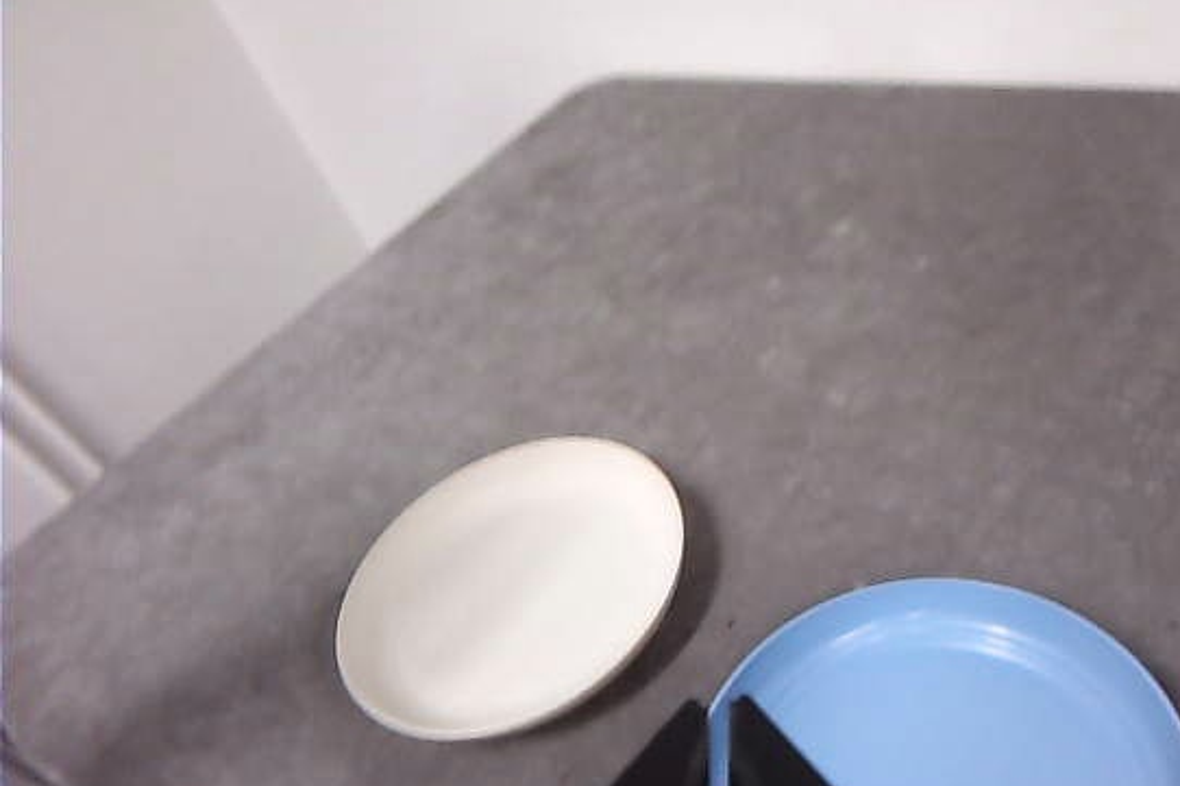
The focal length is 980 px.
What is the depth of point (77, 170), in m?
1.221
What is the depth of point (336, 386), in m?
0.752
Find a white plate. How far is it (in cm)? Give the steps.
Pixel: (510, 588)
Edges: (360, 705), (666, 475)
Size in the image = √((666 - 360)² + (705 - 475)²) = 383 px
Physical size ≈ 19.7 cm
Distance = focal length × physical size / size in the image = 980 × 19.7 / 383 = 50.4 cm
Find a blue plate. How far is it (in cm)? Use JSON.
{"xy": [969, 782], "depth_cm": 40.3}
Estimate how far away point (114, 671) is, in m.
0.605
